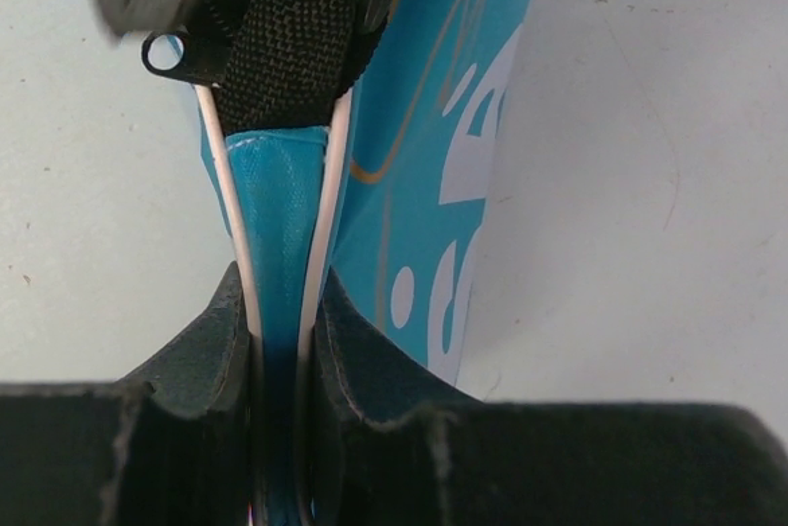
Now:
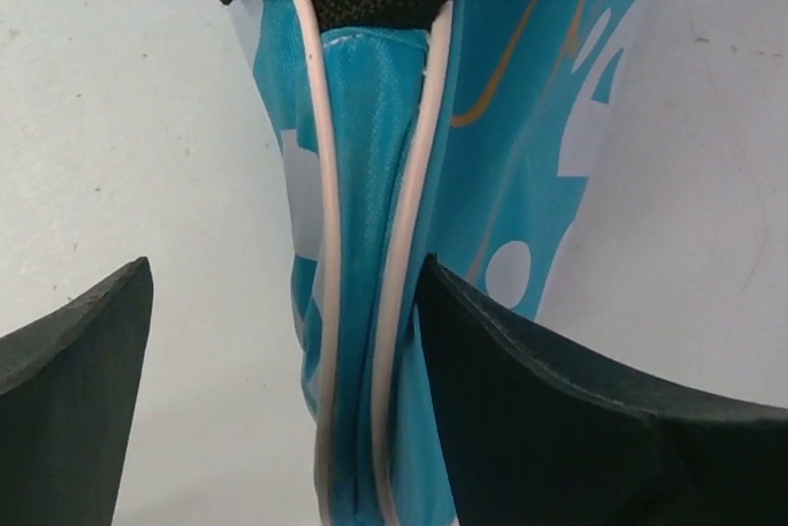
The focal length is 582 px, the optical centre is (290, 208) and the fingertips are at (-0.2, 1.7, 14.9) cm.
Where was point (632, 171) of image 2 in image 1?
[551, 125]
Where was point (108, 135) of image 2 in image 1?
[53, 116]
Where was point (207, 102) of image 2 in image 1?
[147, 80]
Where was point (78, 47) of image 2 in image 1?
[19, 35]
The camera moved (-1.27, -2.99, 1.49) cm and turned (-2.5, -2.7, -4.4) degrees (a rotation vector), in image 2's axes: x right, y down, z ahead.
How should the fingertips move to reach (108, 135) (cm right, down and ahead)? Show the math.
In image 1: (53, 116)
Lens distortion: small
Corrected for the turn = (53, 116) rotated by (2.5, 2.7, 4.4) degrees = (91, 75)
Disparity in y = 75 − 135 = -60 px
Pixels from centre = 75 − 208 = -133 px
Depth = (focal length × move down − pixels from centre × move ahead) / disparity = (582 × (-2.99) − (-133) × 1.49) / (-60) = (-1740.18 − (-198.17)) / (-60) = -1542.01 / (-60) = 25.7 cm
Right of the camera = (x − centre x) × depth / focal length = (108 − 290) × 25.7 / 582 = -8.0 cm
Down from the camera = (y − centre y) × depth / focal length = (135 − 208) × 25.7 / 582 = -3.2 cm
From the fingertips = (right, down, depth) − fingertips = (-8.0, -3.2, 25.7) − (-0.2, 1.7, 14.9) = (-7.8, -4.9, 10.8) cm
Is that point where the fingertips would close? no
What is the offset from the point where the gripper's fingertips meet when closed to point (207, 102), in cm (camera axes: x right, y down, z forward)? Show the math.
In image 1: (147, 80)
Lens distortion: small
Corrected for the turn = (147, 80) rotated by (2.5, 2.7, 4.4) degrees = (186, 45)
Disparity in y = 45 − 102 = -57 px
Pixels from centre = 45 − 208 = -163 px
Depth = (focal length × move down − pixels from centre × move ahead) / disparity = (582 × (-2.99) − (-163) × 1.49) / (-57) = (-1740.18 − (-242.87)) / (-57) = -1497.31 / (-57) = 26.3 cm
Right of the camera = (x − centre x) × depth / focal length = (207 − 290) × 26.3 / 582 = -3.8 cm
Down from the camera = (y − centre y) × depth / focal length = (102 − 208) × 26.3 / 582 = -4.8 cm
From the fingertips = (right, down, depth) − fingertips = (-3.8, -4.8, 26.3) − (-0.2, 1.7, 14.9) = (-3.6, -6.5, 11.4) cm
Is that point where the fingertips would close? no
